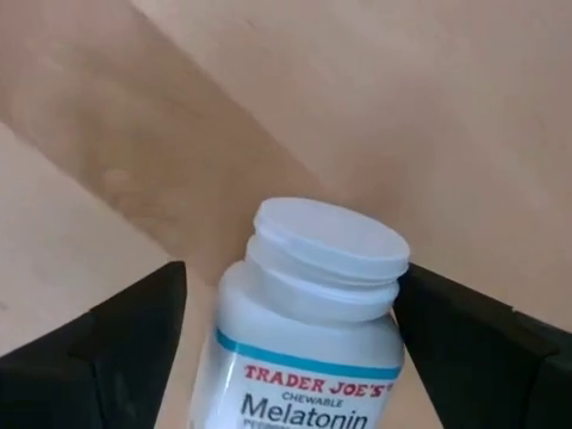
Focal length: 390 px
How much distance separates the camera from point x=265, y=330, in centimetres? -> 9.1 cm
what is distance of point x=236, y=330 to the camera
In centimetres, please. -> 9.2 cm
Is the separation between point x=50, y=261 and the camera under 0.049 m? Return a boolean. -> False
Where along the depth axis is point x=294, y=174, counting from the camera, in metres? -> 0.113 m
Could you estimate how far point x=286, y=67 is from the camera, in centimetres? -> 10.4 cm
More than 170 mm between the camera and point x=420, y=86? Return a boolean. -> False
